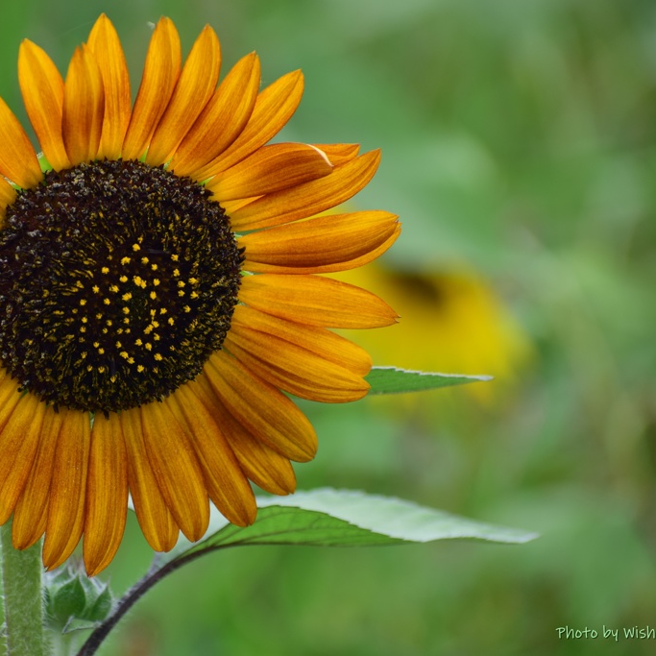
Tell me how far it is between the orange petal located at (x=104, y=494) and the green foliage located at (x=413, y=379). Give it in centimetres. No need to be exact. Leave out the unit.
6
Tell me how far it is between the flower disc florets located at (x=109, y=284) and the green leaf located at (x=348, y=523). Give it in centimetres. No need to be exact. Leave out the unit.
7
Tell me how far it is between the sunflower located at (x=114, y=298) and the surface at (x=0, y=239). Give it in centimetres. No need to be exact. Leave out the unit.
3
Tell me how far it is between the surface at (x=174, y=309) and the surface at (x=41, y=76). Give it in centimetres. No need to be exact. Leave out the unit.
6
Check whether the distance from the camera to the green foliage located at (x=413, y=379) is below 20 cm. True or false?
false
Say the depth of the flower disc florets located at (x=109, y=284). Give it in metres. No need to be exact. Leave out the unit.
0.31
